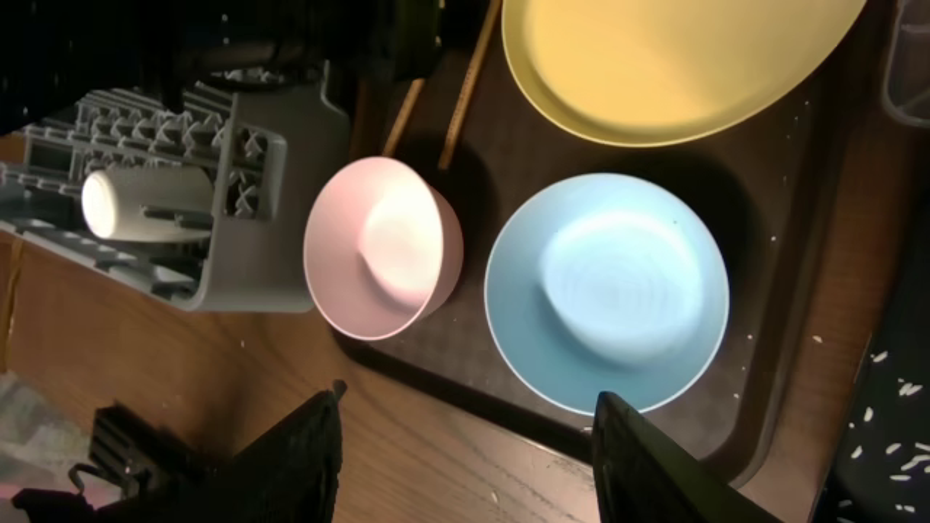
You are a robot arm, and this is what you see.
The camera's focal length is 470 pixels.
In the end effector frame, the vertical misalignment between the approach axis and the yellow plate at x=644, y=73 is 0.057 m up.
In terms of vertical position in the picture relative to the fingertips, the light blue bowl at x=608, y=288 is further up.
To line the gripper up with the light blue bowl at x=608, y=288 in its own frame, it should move 0.084 m right and 0.057 m down.
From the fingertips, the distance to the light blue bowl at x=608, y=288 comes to 0.197 m.
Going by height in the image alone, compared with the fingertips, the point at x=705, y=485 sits lower.
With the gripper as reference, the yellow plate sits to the right.
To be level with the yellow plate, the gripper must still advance 0.217 m.
